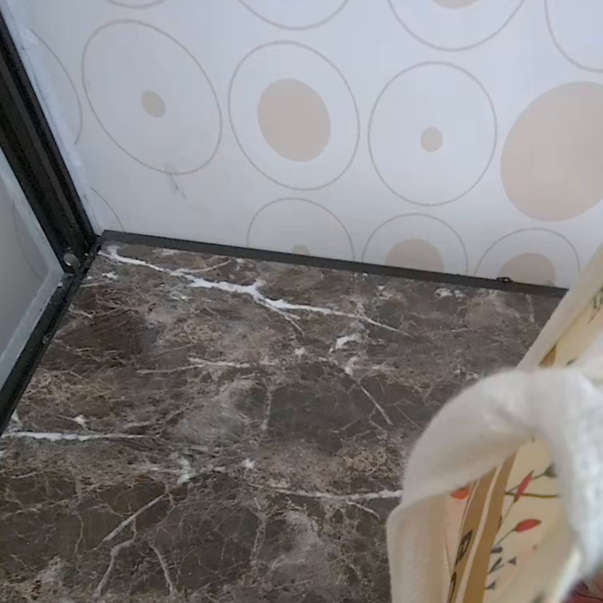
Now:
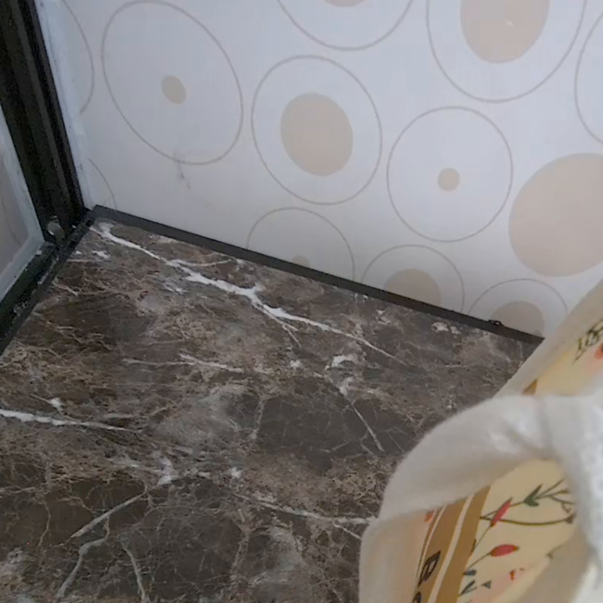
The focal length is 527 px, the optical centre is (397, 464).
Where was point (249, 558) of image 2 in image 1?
[267, 542]
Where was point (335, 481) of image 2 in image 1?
[346, 460]
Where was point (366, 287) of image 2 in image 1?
[365, 265]
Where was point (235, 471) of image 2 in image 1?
[248, 463]
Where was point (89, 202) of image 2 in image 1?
[98, 228]
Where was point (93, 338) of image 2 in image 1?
[109, 355]
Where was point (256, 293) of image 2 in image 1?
[257, 289]
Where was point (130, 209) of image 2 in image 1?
[134, 228]
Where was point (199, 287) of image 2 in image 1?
[202, 291]
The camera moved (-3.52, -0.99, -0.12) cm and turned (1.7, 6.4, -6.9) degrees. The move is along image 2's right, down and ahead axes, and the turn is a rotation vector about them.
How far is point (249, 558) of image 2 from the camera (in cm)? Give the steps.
Same point in image 1: (267, 542)
Lens distortion: small, but non-square pixels can throw off triangulation
Depth ≈ 33.3 cm
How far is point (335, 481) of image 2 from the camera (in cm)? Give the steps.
Same point in image 1: (346, 460)
Lens distortion: small
With the camera's turn undone = (346, 460) rotated by (-1.7, -6.4, 6.9) degrees = (286, 466)
Parallax in x = 286 − 335 = -49 px
Pixels from centre = 286 − 397 = -111 px
Depth = (focal length × move right − pixels from centre × move ahead) ÷ parallax = (527 × (-3.52) − (-111) × (-0.12)) ÷ (-49) = (-1855.04 − 13.32) ÷ (-49) = -1868.36 ÷ (-49) = 38.1 cm
